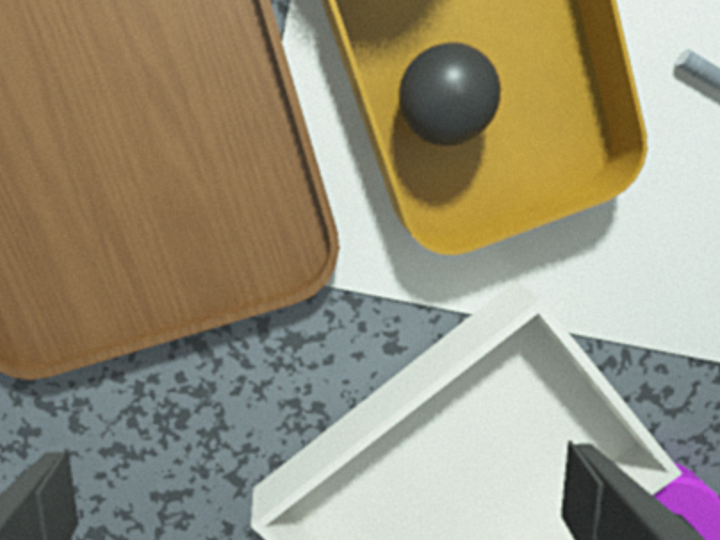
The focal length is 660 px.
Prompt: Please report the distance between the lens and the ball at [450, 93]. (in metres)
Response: 0.327

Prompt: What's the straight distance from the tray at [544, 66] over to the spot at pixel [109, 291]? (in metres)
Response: 0.285

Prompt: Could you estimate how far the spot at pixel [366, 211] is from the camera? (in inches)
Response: 15.5

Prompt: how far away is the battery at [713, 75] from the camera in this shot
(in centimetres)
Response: 38.7

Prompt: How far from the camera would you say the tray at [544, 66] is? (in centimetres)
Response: 38.2

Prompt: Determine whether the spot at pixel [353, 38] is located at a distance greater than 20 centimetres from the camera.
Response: Yes.

